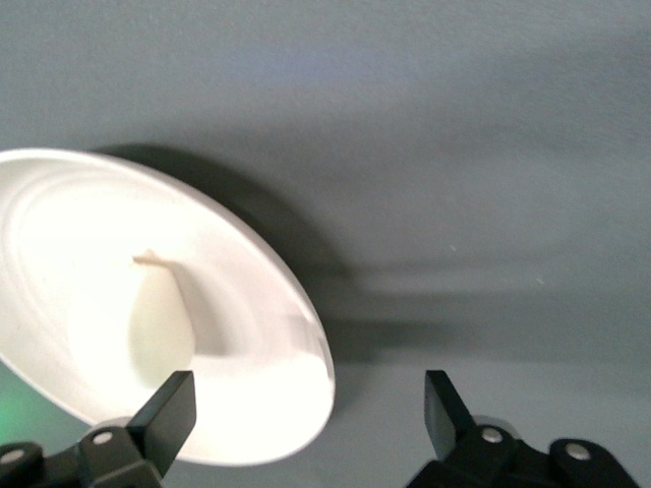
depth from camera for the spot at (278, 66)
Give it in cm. It's roughly 12.9 cm from the lens.
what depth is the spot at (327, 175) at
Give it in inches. Depth: 5.8 in.
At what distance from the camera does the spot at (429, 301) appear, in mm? I'd estimate 169 mm.
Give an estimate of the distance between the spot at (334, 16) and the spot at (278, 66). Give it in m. That's roughly 0.024 m.
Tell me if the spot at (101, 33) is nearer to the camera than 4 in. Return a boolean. False
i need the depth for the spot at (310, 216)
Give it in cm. The depth is 15.7 cm.
